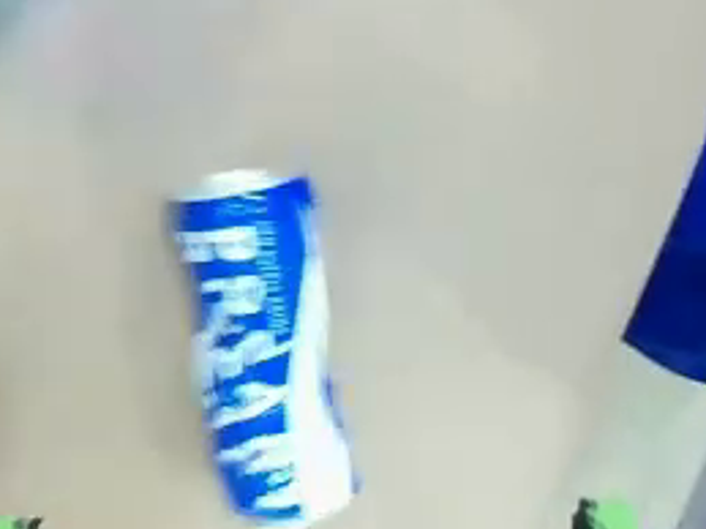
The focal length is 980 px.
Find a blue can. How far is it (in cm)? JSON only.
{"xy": [243, 230], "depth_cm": 32.8}
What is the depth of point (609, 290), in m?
0.447
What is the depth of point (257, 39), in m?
0.371
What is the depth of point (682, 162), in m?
0.455
